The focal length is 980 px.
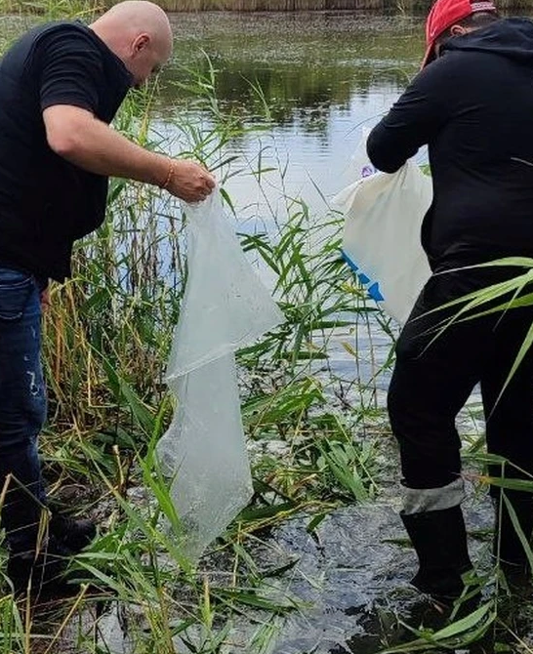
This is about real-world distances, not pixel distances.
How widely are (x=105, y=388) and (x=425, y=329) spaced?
1671 millimetres

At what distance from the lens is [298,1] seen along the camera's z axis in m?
19.3

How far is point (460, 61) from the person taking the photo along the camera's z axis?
258 centimetres

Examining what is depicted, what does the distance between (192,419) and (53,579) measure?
0.60 meters

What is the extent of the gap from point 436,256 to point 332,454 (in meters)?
1.15

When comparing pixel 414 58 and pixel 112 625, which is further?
pixel 414 58

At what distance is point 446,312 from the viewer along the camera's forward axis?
105 inches

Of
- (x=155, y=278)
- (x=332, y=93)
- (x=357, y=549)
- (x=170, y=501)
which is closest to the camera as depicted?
(x=170, y=501)

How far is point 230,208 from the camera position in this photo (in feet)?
14.7

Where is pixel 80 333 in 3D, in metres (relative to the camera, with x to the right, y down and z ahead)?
(-0.73, 0.02, 3.84)

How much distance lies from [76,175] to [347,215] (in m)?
0.95

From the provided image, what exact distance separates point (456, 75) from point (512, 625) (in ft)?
4.90

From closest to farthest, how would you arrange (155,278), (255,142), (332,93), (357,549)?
(357,549) → (155,278) → (255,142) → (332,93)

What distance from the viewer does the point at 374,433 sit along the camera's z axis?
4052mm

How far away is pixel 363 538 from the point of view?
3261 millimetres

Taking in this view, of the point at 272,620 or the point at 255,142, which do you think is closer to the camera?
the point at 272,620

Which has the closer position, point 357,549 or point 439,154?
point 439,154

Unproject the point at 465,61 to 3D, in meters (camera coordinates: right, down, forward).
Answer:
(0.52, -0.70, 2.57)

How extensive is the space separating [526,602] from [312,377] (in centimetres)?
161

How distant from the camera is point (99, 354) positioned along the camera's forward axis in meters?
3.96

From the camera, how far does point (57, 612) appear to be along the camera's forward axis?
9.15 feet

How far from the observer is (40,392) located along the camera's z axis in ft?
9.32

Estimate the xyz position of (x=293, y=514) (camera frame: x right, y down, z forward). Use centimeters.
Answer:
(9, 64, 338)
